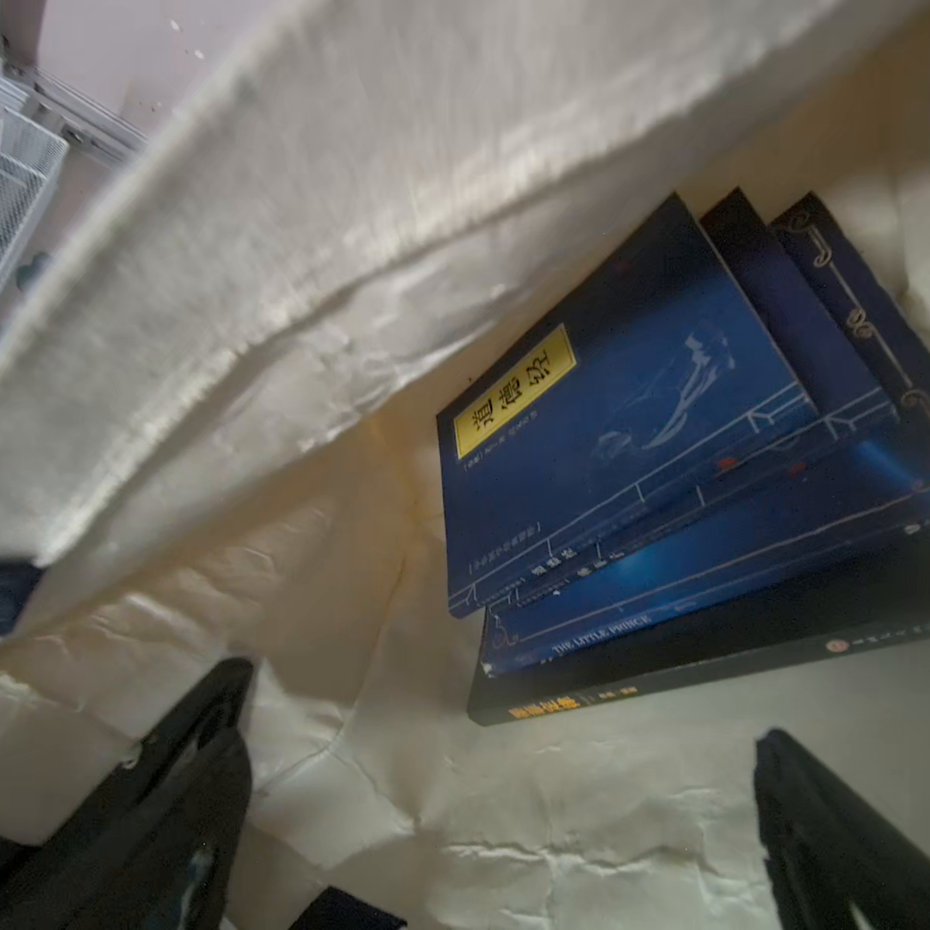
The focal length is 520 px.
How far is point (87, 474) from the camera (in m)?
0.103
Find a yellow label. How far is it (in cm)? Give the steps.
Location: (545, 363)
Endpoints: (456, 443), (569, 343)
Size in pixels = √((569 - 456)² + (443 - 343)²) = 151 px
Actual size ≈ 8.9 cm
Depth = focal length · actual size / size in pixels = 520 · 8.9 / 151 = 30.6 cm
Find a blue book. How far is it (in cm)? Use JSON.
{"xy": [649, 385], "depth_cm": 23.4}
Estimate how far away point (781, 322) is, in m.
0.206
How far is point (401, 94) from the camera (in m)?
0.065
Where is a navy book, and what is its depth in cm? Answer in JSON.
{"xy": [855, 408], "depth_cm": 18.0}
